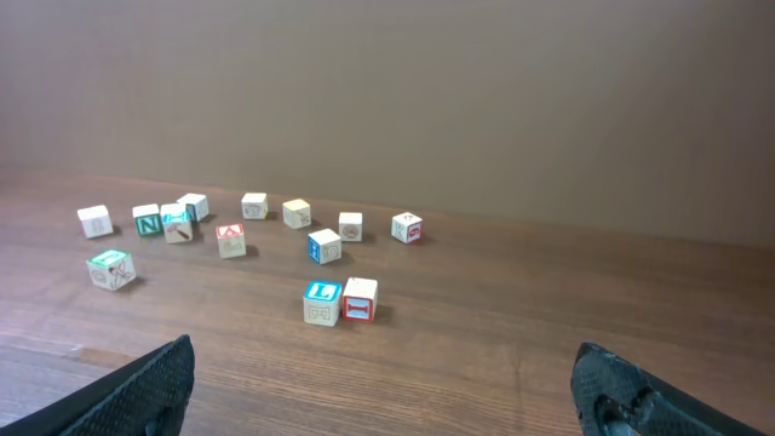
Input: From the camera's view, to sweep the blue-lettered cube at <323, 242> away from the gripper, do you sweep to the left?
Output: yes
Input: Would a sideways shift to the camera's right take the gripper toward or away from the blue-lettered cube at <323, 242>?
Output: away from
